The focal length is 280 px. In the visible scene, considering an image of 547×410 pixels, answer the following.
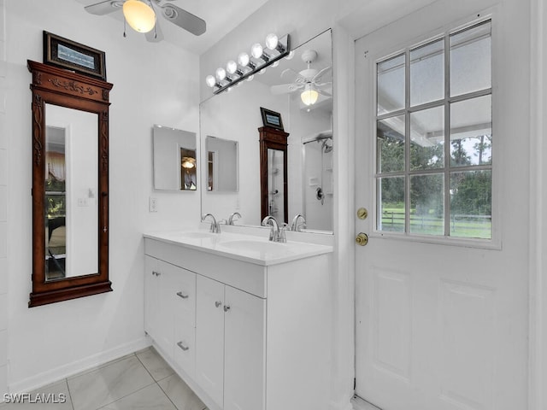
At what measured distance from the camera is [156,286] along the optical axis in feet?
6.47

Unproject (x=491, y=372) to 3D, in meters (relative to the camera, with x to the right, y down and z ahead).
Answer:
(0.89, 0.68, 1.13)

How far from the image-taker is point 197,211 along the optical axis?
245 cm

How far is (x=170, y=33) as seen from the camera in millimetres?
2164

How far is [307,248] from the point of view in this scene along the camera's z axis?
55.5 inches

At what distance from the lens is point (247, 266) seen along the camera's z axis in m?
1.22

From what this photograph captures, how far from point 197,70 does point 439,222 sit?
2.25 metres

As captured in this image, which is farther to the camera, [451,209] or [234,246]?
[234,246]

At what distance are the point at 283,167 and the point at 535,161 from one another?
121 centimetres

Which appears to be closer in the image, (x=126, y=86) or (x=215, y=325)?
(x=215, y=325)

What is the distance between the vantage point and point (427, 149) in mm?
1311

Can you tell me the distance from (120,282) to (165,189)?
0.76 metres

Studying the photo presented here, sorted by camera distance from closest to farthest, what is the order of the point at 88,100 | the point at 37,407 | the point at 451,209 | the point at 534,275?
1. the point at 534,275
2. the point at 451,209
3. the point at 37,407
4. the point at 88,100

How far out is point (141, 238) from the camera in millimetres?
2141

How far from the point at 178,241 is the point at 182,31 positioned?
5.27 feet

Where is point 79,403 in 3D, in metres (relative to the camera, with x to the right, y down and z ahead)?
(-1.08, 1.11, 1.56)

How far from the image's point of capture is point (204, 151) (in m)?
2.41

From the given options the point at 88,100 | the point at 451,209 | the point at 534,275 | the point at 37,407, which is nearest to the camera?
the point at 534,275

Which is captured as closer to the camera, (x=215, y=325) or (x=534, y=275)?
(x=534, y=275)

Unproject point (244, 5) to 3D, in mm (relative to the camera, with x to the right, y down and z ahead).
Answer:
(-192, -1340, 1878)

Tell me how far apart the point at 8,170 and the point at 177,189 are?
1.01 meters

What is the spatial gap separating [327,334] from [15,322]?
1800mm

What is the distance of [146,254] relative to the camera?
213cm
